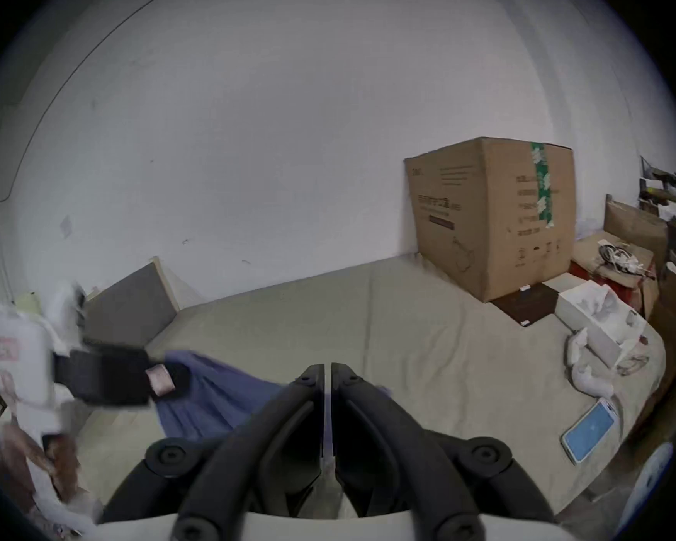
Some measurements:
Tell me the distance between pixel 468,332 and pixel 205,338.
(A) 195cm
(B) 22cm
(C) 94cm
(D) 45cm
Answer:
(C)
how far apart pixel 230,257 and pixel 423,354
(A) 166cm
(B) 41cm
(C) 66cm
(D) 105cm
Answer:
(D)
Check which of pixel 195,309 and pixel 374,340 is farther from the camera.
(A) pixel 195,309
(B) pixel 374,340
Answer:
(A)
